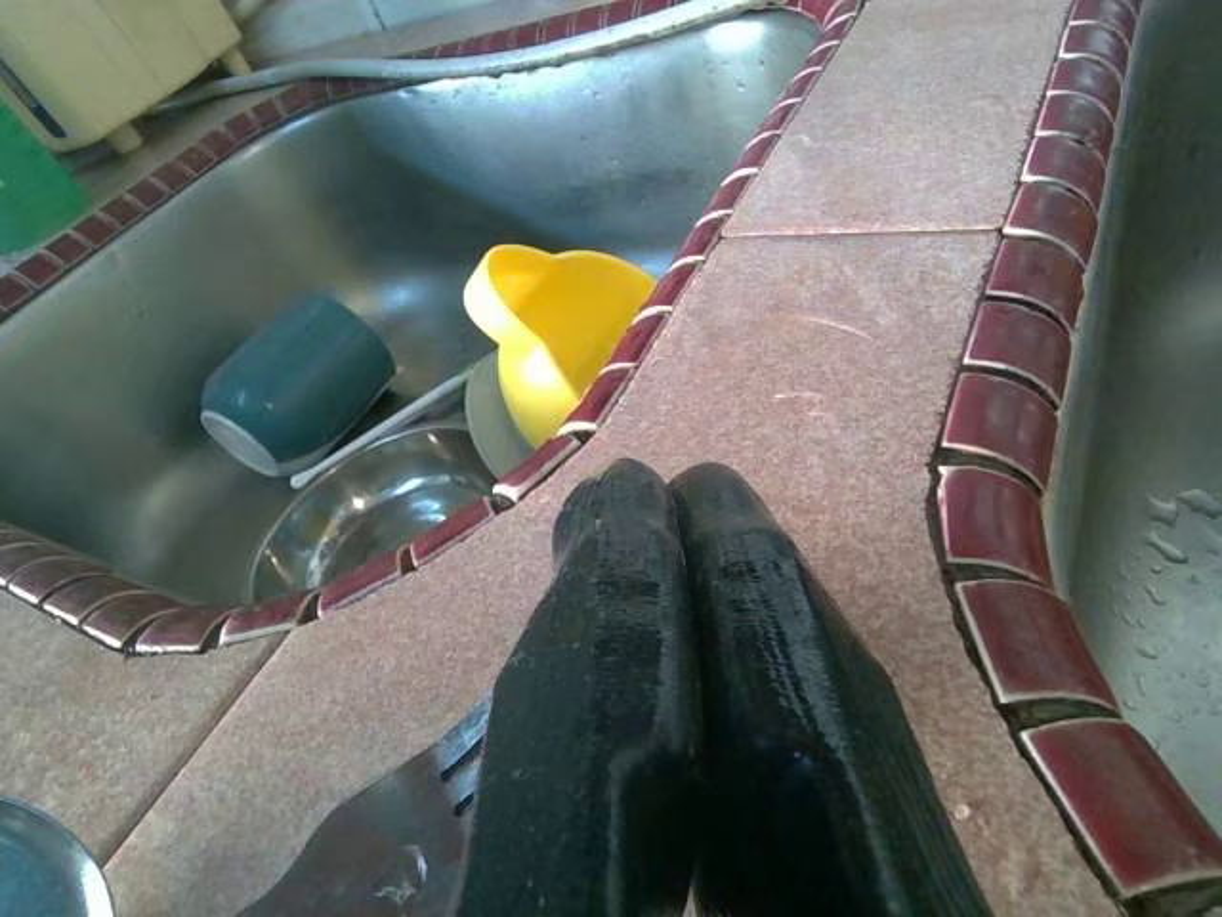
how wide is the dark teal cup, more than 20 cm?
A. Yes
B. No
B.
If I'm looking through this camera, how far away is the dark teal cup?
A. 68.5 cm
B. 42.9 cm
B.
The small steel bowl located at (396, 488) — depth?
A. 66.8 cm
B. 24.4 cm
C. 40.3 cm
C.
